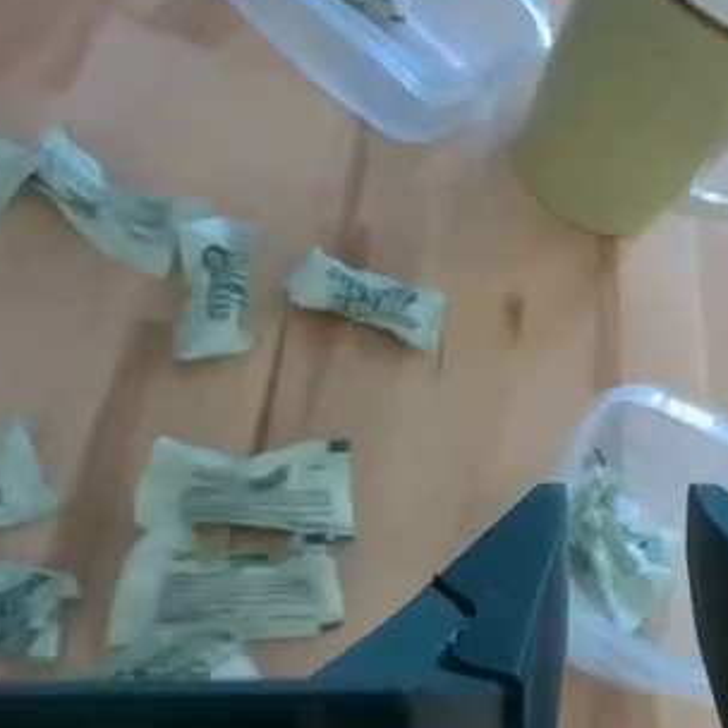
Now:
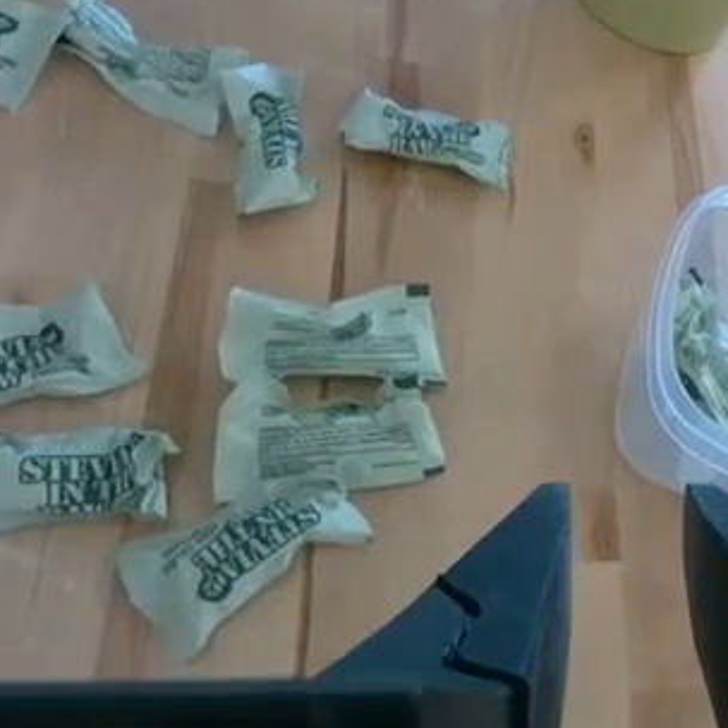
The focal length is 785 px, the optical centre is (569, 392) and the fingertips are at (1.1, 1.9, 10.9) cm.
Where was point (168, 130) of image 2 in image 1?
[120, 269]
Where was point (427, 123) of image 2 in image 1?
[368, 286]
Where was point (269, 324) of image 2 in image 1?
[188, 473]
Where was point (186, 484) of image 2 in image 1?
[81, 628]
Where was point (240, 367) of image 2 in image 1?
[154, 513]
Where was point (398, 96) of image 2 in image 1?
[345, 257]
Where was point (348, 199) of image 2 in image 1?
[283, 353]
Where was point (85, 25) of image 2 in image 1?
[56, 166]
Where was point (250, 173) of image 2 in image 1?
[192, 322]
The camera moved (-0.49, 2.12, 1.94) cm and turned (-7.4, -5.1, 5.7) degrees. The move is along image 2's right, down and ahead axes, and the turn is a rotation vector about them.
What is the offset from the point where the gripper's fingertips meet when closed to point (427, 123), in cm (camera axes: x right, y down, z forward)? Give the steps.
In image 1: (368, 286)
Lens distortion: small
Without the rotation = (368, 286) rotated by (7.4, 5.1, -5.7) degrees = (422, 201)
Shift in y = 201 − 123 = 78 px
Pixels from centre = 201 − 392 = -191 px
Depth = (focal length × move down − pixels from centre × move ahead) ÷ shift = (785 × 2.12 − (-191) × 1.94) ÷ 78 = (1664.2 − (-370.54)) ÷ 78 = 2034.74 ÷ 78 = 26.1 cm
Right of the camera = (x − centre x) × depth ÷ focal length = (427 − 569) × 26.1 ÷ 785 = -4.7 cm
Down from the camera = (y − centre y) × depth ÷ focal length = (123 − 392) × 26.1 ÷ 785 = -8.9 cm
From the fingertips = (right, down, depth) − fingertips = (-4.7, -8.9, 26.1) − (1.1, 1.9, 10.9) = (-5.8, -10.8, 15.2) cm
Between the fingers? no
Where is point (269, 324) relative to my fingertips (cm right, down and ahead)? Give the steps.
In image 1: (188, 473)
Lens distortion: small
Without the rotation = (188, 473) rotated by (7.4, 5.1, -5.7) degrees = (278, 403)
Shift in y = 403 − 324 = 79 px
Pixels from centre = 403 − 392 = 11 px
Depth = (focal length × move down − pixels from centre × move ahead) ÷ shift = (785 × 2.12 − 11 × 1.94) ÷ 79 = (1664.2 − 21.34) ÷ 79 = 1642.86 ÷ 79 = 20.8 cm
Right of the camera = (x − centre x) × depth ÷ focal length = (269 − 569) × 20.8 ÷ 785 = -7.9 cm
Down from the camera = (y − centre y) × depth ÷ focal length = (324 − 392) × 20.8 ÷ 785 = -1.8 cm
From the fingertips = (right, down, depth) − fingertips = (-7.9, -1.8, 20.8) − (1.1, 1.9, 10.9) = (-9.0, -3.7, 9.9) cm
Between the fingers? no
